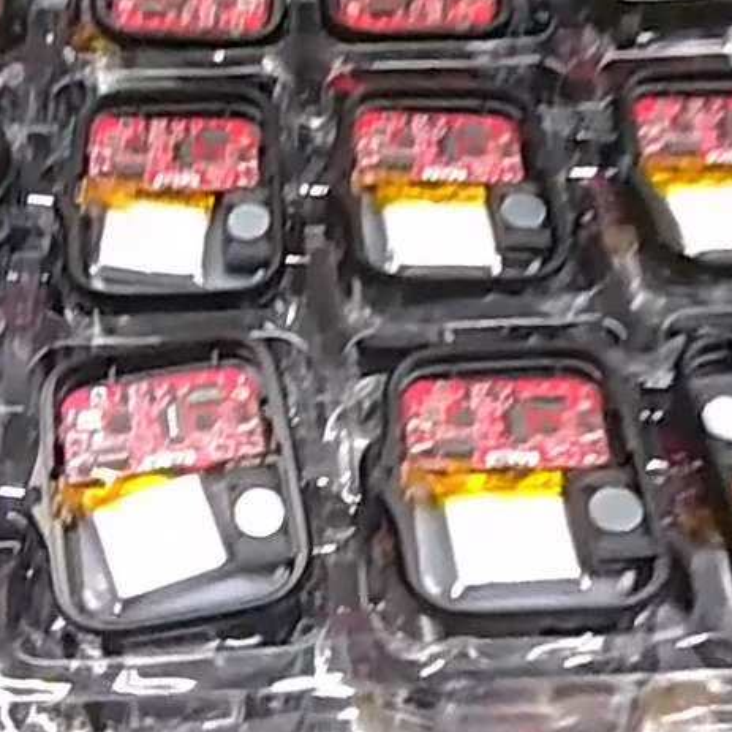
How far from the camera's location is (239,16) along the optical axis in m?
0.196

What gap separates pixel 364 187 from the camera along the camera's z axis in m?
0.179

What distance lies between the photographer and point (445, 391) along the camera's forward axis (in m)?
0.160

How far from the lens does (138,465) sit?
0.483ft

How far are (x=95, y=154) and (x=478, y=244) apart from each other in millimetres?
69

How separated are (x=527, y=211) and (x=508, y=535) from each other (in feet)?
0.193

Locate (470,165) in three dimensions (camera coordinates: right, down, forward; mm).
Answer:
(18, -36, 185)

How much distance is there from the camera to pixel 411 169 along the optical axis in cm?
18.2

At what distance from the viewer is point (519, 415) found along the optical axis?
0.158m

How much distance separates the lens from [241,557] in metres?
0.144

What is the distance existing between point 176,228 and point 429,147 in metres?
0.048

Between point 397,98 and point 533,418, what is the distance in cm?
6.8

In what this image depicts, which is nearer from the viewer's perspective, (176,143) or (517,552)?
(517,552)

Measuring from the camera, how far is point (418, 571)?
0.483 feet

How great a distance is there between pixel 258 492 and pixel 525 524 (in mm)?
40

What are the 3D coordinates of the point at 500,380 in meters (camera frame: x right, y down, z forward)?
(0.020, 0.002, 0.162)

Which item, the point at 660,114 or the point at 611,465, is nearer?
the point at 611,465

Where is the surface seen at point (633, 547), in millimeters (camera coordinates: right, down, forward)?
(37, 26, 146)

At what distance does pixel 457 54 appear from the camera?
194mm

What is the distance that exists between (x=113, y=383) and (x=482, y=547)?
6.1cm

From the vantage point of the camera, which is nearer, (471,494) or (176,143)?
(471,494)
